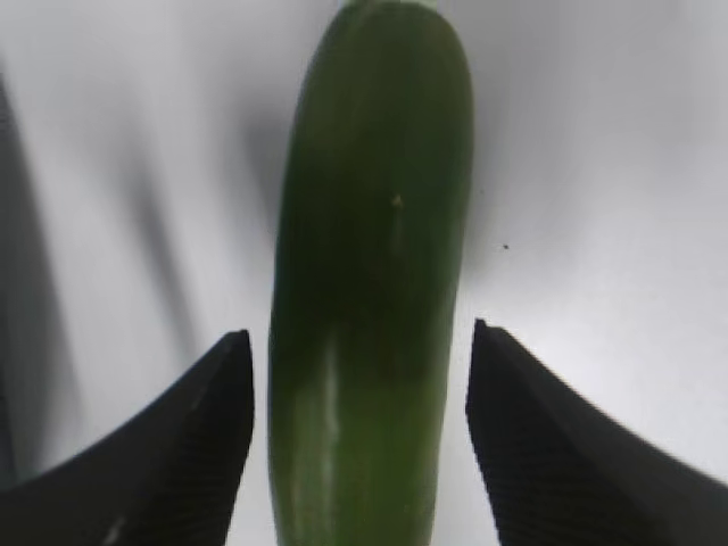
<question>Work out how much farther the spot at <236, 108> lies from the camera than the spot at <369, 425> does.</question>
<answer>About 38mm</answer>
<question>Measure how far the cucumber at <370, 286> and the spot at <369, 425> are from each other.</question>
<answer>About 31mm</answer>
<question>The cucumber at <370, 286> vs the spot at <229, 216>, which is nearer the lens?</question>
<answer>The cucumber at <370, 286></answer>
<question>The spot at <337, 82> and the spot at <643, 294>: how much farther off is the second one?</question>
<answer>About 37mm</answer>
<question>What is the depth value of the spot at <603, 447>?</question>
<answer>About 76mm</answer>
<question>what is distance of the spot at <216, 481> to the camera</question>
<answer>About 94mm</answer>
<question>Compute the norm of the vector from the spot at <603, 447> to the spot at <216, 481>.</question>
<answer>About 61mm</answer>
